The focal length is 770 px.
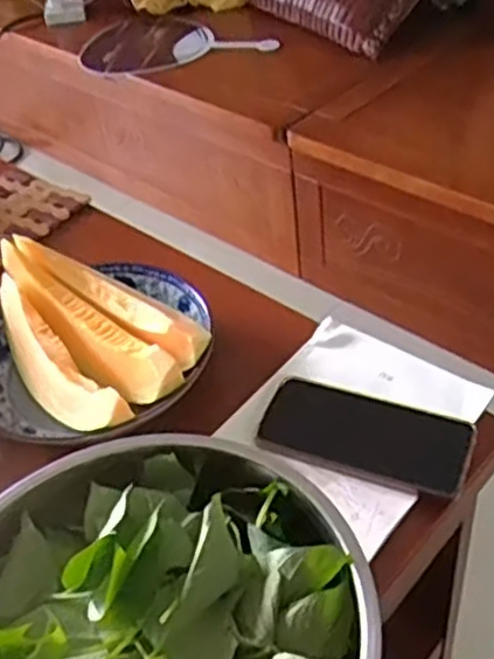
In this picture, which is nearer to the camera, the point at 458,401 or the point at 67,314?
the point at 458,401

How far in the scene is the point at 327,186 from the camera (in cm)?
120.5

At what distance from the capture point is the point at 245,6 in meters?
1.51

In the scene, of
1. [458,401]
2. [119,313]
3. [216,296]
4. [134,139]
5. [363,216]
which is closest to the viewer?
[458,401]

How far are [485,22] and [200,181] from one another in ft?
1.86

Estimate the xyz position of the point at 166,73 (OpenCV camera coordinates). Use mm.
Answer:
(-146, -466, 1400)

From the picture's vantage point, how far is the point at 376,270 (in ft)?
4.02

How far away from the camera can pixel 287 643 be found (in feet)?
1.40

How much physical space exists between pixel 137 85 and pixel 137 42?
136 mm

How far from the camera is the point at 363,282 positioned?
1.27 metres

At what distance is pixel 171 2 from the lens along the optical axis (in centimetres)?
156.4

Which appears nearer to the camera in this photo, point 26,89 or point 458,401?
point 458,401

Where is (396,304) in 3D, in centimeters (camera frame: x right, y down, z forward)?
(24.4, -4.1, 124.1)

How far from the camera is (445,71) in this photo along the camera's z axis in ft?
4.31

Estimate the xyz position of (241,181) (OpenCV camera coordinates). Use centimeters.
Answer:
(-1.0, -25.8, 133.9)

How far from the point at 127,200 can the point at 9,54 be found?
0.40 meters

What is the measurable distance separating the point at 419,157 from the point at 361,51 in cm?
20.3

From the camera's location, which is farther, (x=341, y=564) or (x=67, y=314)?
(x=67, y=314)

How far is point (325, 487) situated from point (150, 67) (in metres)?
1.06

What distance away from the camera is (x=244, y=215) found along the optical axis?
138.7 cm

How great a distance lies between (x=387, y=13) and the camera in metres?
1.28

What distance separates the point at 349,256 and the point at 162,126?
44.2 centimetres

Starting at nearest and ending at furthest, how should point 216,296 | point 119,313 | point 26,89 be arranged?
point 119,313
point 216,296
point 26,89
